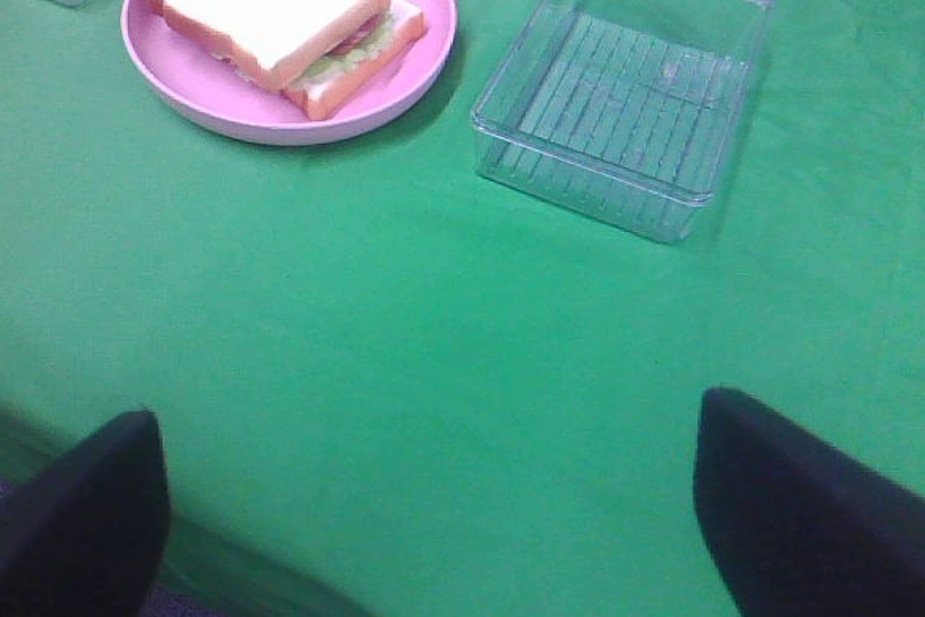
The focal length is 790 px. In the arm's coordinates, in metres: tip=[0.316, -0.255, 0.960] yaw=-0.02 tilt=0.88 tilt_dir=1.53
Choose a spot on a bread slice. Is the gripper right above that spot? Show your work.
Bread slice: at (270, 0)
Where the gripper would land: (387, 609)
Offset right in the picture: about -0.079 m
Offset up in the picture: about 0.343 m
Picture right, in the arm's axes = (cos(yaw), sin(yaw)) = (cos(-0.02), sin(-0.02)) = (1.000, -0.020)
Picture up, in the arm's axes = (-sin(yaw), cos(yaw)) = (0.020, 1.000)
Move = offset right * picture right + offset up * picture up = -0.079 * (1.000, -0.020) + 0.343 * (0.020, 1.000) = (-0.072, 0.345) m
Target = tip + move = (0.316, -0.255) + (-0.072, 0.345) = (0.244, 0.090) m
Distance to move = sqrt((-0.072)^2 + 0.345^2) = 0.352 m
Lined up (within 0.02 m)? 0.352 >= 0.02, so no
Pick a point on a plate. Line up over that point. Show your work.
Plate: at (193, 81)
Where the gripper would land: (387, 609)
Offset right in the picture: about -0.124 m
Offset up in the picture: about 0.297 m
Picture right, in the arm's axes = (cos(yaw), sin(yaw)) = (cos(-0.02), sin(-0.02)) = (1.000, -0.020)
Picture up, in the arm's axes = (-sin(yaw), cos(yaw)) = (0.020, 1.000)
Move = offset right * picture right + offset up * picture up = -0.124 * (1.000, -0.020) + 0.297 * (0.020, 1.000) = (-0.118, 0.299) m
Target = tip + move = (0.316, -0.255) + (-0.118, 0.299) = (0.198, 0.044) m
Distance to move = sqrt((-0.118)^2 + 0.299^2) = 0.321 m
Lined up already (within 0.02 m)? 0.321 >= 0.02, so no
